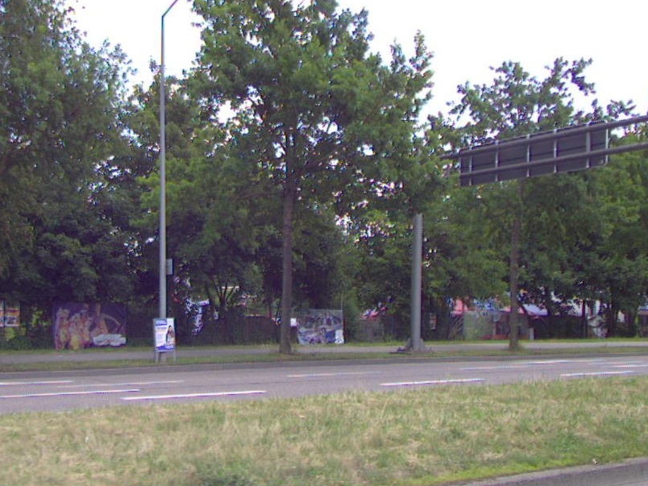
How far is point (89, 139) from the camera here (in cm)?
2093

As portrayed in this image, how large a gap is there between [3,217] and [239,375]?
12.4 m

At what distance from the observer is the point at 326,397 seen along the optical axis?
9822 mm

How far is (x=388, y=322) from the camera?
45.1 metres

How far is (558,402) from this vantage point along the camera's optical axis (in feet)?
33.0

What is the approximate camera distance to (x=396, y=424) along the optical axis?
25.1 feet

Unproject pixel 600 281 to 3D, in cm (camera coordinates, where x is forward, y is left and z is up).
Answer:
(5226, -1616, -234)

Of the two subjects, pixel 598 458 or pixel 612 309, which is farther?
pixel 612 309

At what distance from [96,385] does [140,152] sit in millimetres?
19740

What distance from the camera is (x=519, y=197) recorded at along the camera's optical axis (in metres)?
32.2

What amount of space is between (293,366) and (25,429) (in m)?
13.3

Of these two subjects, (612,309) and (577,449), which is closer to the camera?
(577,449)

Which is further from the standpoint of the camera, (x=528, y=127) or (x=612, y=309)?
(x=612, y=309)

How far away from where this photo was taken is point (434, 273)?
1696 inches

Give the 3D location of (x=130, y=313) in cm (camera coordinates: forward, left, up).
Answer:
(3148, 781, -276)

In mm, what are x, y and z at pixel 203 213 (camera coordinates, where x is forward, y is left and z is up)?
(29654, 4534, 1085)

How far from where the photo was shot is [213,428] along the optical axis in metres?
6.96

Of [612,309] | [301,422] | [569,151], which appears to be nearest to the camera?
[301,422]

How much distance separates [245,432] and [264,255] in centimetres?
3283

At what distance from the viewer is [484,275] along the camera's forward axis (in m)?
45.2

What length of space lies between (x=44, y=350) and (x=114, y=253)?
550 cm

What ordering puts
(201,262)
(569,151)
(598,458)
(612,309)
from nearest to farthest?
(598,458) < (569,151) < (201,262) < (612,309)

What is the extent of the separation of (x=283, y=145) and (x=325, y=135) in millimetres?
1456
